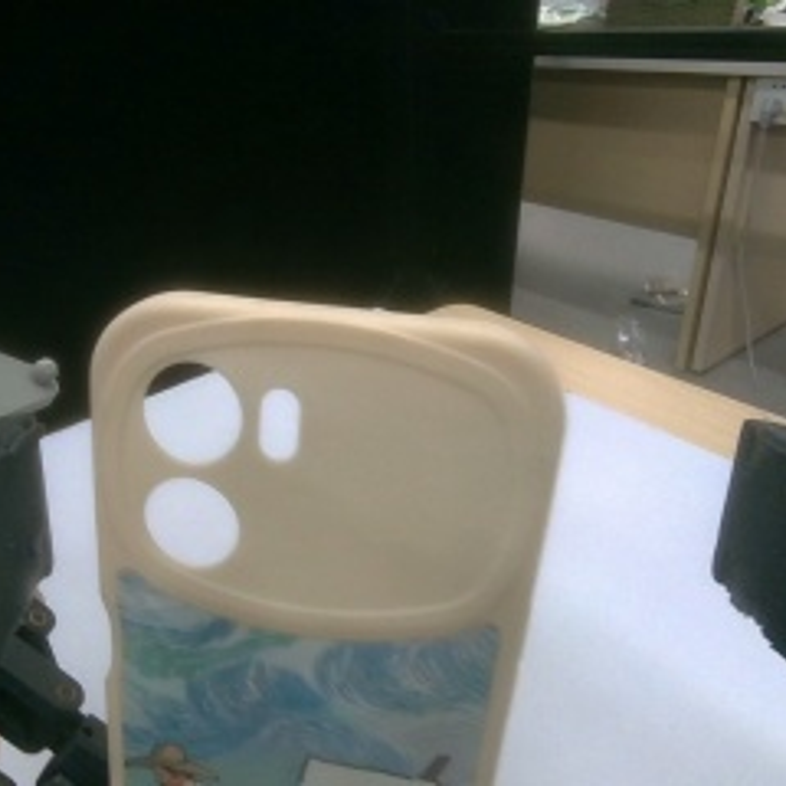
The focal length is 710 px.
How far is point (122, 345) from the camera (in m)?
0.118
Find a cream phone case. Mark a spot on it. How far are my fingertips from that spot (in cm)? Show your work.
Where the fingertips would meet: pixel (370, 435), depth ≈ 11.2 cm
Cream phone case: pixel (316, 640), depth ≈ 12.9 cm
Ahead = object depth - fingertip depth = 12.9 - 11.2 = 1.7 cm
Right of the fingertips ≈ -0.8 cm
Down from the fingertips ≈ 3.8 cm
Distance = √(ahead² + right² + down²) = √(1.7² + (-0.8)² + 3.8²) = 4.2 cm
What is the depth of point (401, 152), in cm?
148.6
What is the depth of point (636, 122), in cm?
161.9
